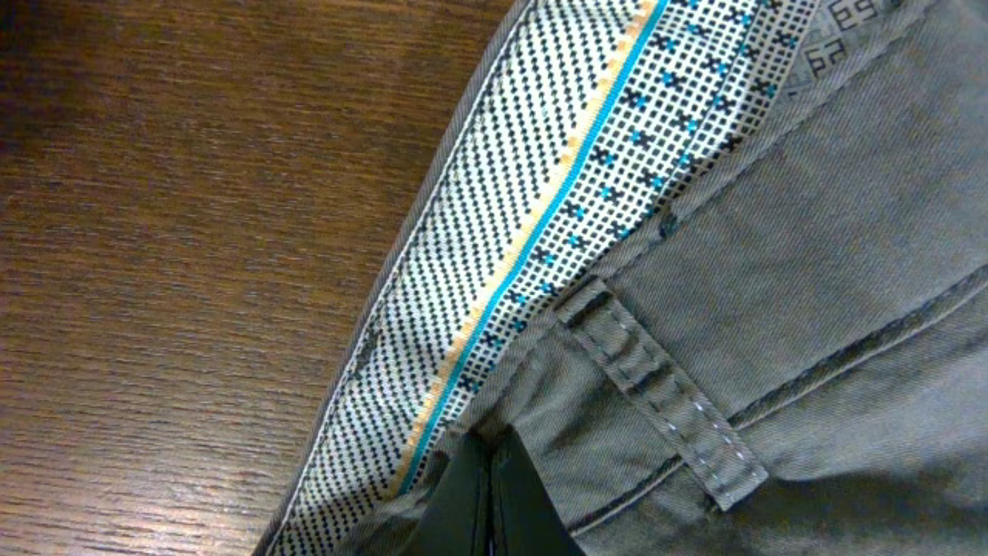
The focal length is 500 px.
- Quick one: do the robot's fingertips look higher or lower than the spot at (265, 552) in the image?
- In the image, the robot's fingertips appear higher than the spot at (265, 552).
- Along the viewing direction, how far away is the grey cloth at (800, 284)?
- Estimated at 9.5 centimetres.
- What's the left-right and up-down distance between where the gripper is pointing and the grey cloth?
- Jog 5.9 centimetres to the right and 2.9 centimetres up.
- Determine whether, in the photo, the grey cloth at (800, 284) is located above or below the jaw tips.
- In the photo, the grey cloth at (800, 284) is above the jaw tips.
